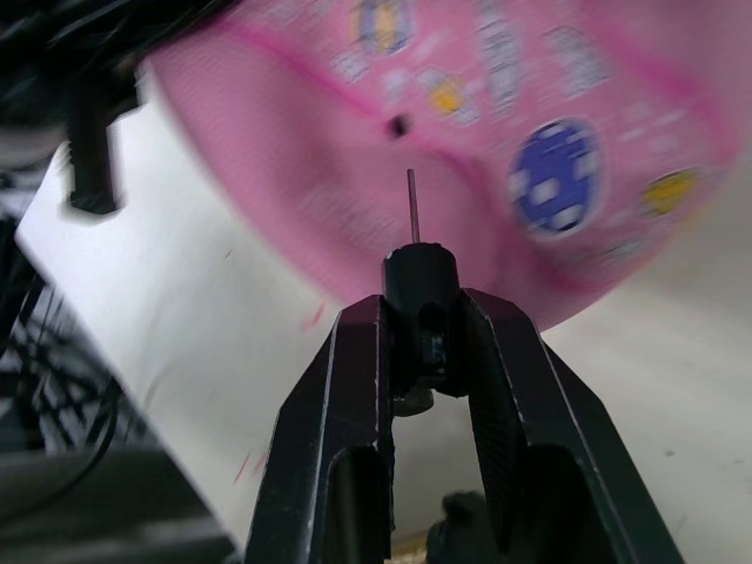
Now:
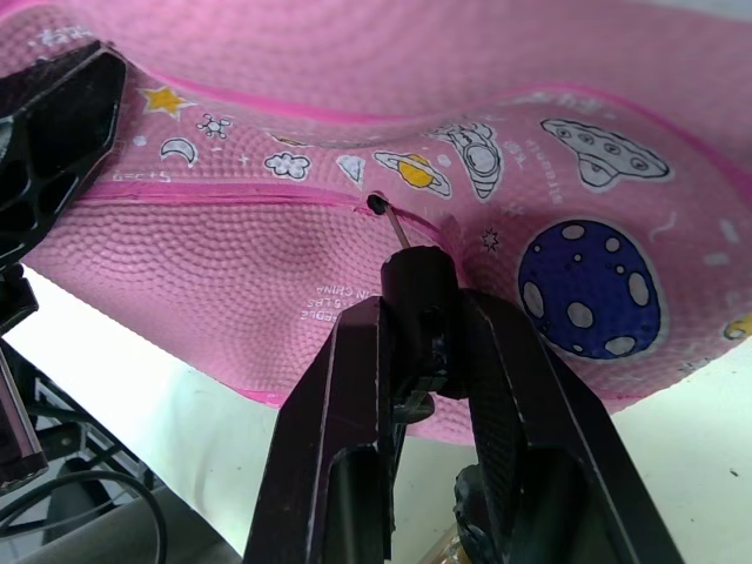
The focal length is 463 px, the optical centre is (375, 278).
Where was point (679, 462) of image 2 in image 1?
hidden
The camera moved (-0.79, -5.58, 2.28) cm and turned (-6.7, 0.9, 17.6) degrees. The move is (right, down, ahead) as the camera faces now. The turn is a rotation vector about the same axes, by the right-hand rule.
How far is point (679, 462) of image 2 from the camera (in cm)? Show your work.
In image 1: hidden, so can't triangulate
Estimated depth: about 15.3 cm
